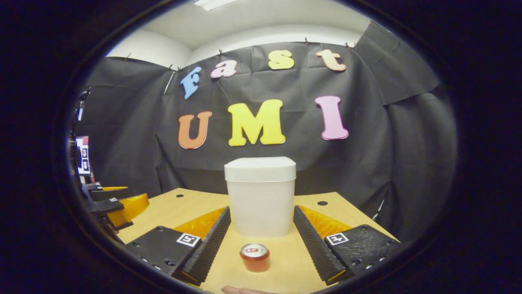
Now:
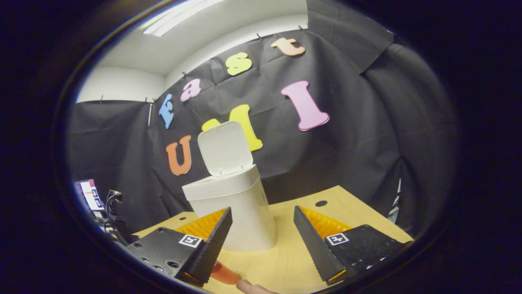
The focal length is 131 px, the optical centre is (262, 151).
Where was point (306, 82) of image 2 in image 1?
[338, 99]
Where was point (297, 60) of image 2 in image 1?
[336, 75]
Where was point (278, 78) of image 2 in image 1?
[314, 86]
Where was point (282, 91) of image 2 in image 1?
[316, 100]
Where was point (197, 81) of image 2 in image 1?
[233, 62]
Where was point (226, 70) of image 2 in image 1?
[268, 62]
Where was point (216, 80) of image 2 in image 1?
[254, 68]
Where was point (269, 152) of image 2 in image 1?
[289, 149]
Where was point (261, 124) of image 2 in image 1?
[289, 122]
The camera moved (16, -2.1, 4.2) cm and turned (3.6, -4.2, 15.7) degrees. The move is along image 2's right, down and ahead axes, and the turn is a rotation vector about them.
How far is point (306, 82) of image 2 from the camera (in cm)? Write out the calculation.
Same point in image 1: (338, 99)
Lens distortion: too large to triangulate
Estimated depth ~ 57.5 cm
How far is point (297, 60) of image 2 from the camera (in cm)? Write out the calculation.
Same point in image 1: (336, 75)
Lens distortion: too large to triangulate
Estimated depth ~ 58.8 cm
